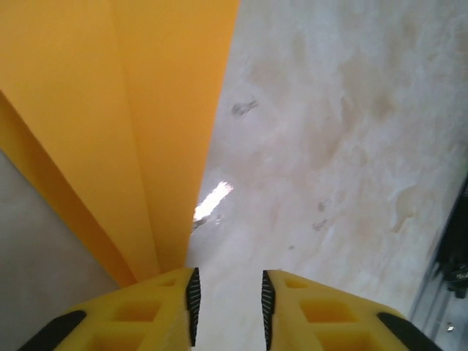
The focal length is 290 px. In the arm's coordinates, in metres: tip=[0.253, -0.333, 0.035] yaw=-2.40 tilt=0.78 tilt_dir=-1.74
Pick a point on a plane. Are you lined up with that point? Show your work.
Plane: at (123, 131)
Going straight down, the gripper lands at: (198, 267)
Error right in the picture ≈ -0.029 m
Error up in the picture ≈ 0.050 m
Picture right, in the arm's axes = (cos(yaw), sin(yaw)) = (cos(-2.40), sin(-2.40)) = (-0.737, -0.675)
Picture up, in the arm's axes = (-sin(yaw), cos(yaw)) = (0.675, -0.737)
Move = error right × picture right + error up × picture up = -0.029 × (-0.737, -0.675) + 0.050 × (0.675, -0.737) = (0.055, -0.017) m
Target = tip + move = (0.253, -0.333) + (0.055, -0.017) = (0.308, -0.350) m
Length of the move = √(0.055² + (-0.017)²) = 0.058 m
Lined up (within 0.02 m)? 0.058 ≥ 0.02, so no
